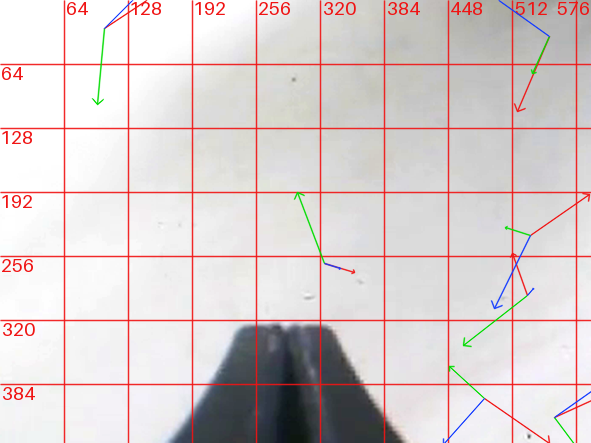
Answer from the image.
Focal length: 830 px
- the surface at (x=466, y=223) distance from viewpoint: 0.33 meters.
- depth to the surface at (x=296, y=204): 0.34 meters.
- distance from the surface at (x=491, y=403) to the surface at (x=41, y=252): 0.19 meters.
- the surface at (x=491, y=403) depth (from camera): 0.31 meters.
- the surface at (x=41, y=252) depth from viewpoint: 0.35 meters.
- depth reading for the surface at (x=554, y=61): 0.34 meters.
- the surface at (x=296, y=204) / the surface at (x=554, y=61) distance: 0.12 meters.
